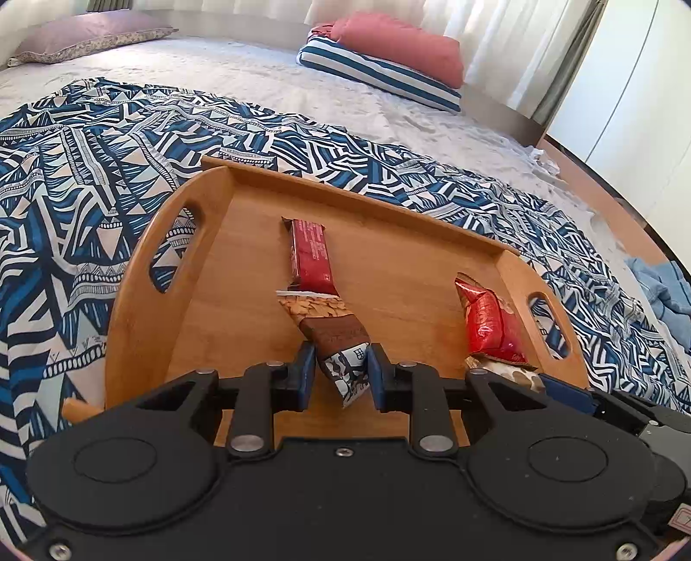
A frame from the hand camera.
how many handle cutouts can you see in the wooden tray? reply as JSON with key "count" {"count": 2}
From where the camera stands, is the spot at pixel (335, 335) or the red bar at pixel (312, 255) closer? spot at pixel (335, 335)
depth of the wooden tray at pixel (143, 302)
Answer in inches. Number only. 5.8
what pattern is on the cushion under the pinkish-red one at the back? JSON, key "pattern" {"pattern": "stripes"}
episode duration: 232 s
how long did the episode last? The episode lasted 232 s.
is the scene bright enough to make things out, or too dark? It's bright enough, with the whole scene clearly lit.
